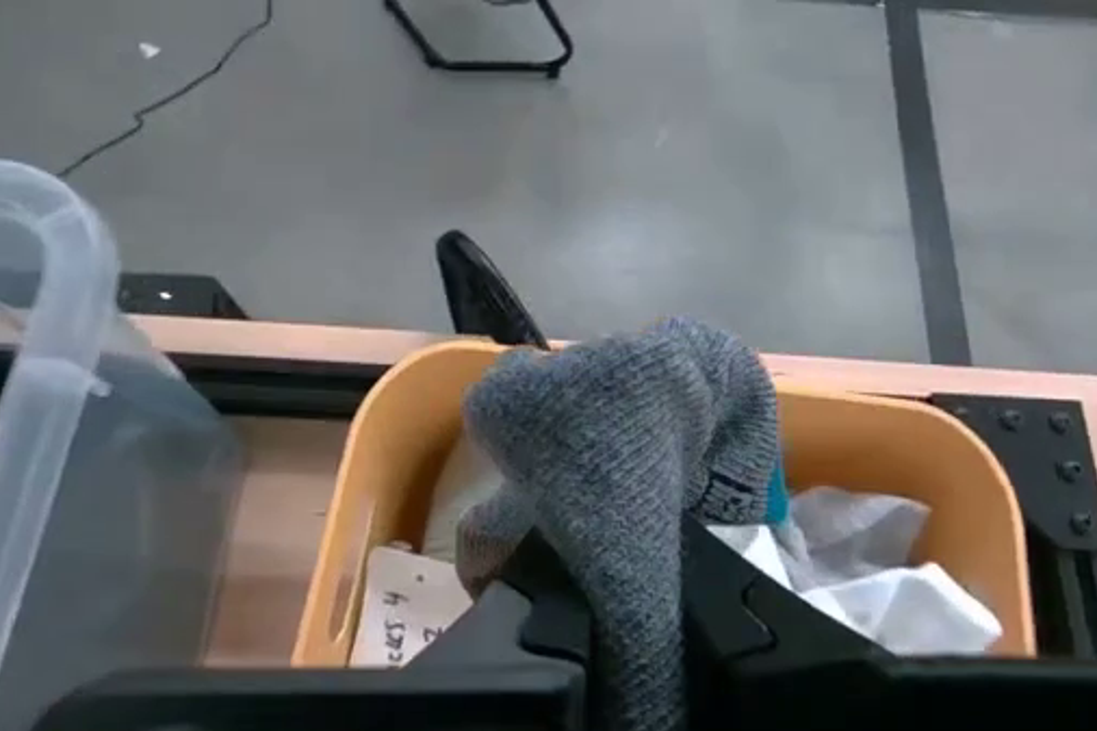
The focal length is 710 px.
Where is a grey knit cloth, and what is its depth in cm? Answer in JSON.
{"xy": [625, 569], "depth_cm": 7.4}
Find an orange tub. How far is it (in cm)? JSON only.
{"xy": [360, 478], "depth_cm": 22.0}
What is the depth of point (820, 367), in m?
0.310
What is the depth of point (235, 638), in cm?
27.3
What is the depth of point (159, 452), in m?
0.232
